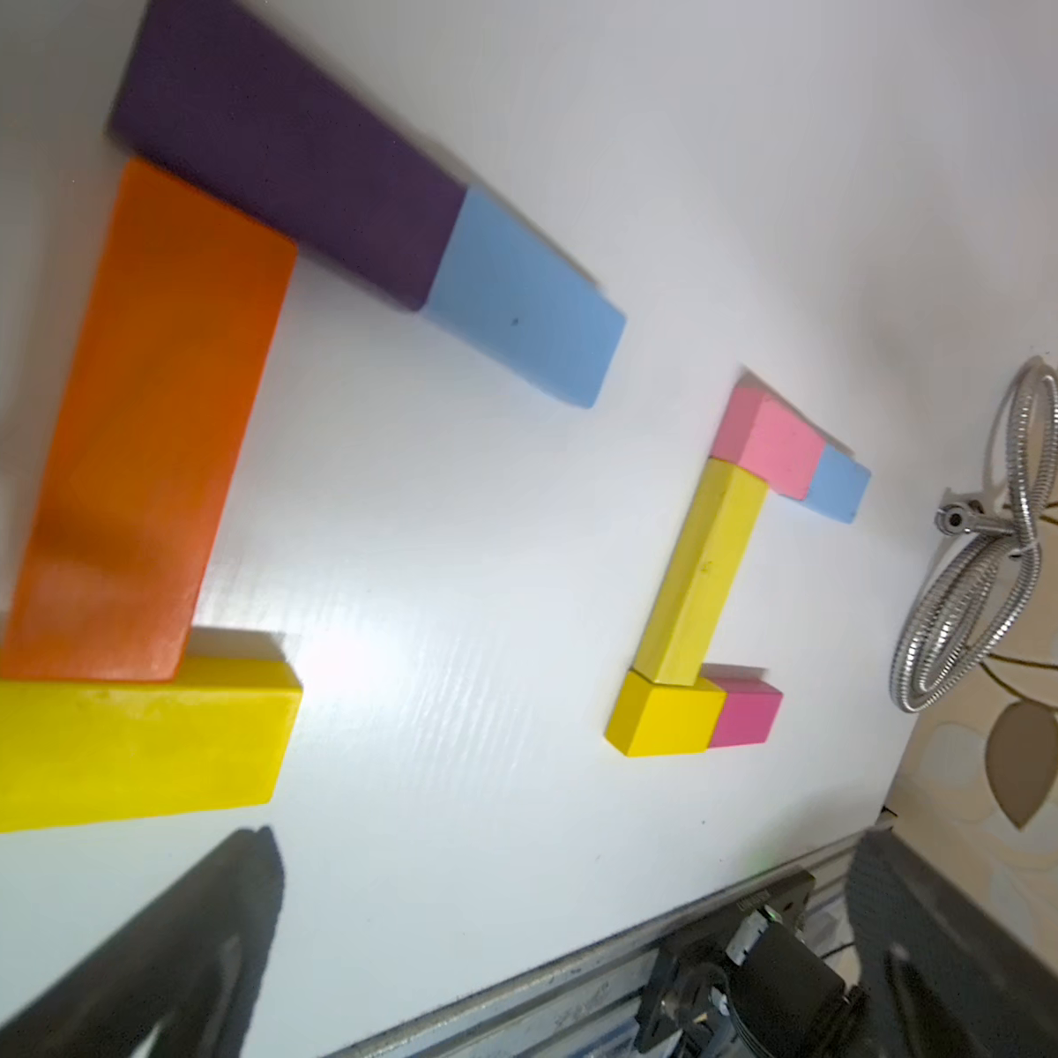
**depth from camera for the small yellow block at pixel 58,755
Use cm. Leave out the unit.**
11

**Tell me the actual length of the orange block at pixel 193,273. Use cm. Leave out the unit.**
9

**Am I right that the pink block at pixel 770,443 is wider than 4 cm? (yes/no)**
no

**Work out how far the orange block at pixel 193,273 is from the camera's viewpoint. Use cm. Leave out the unit.**
11

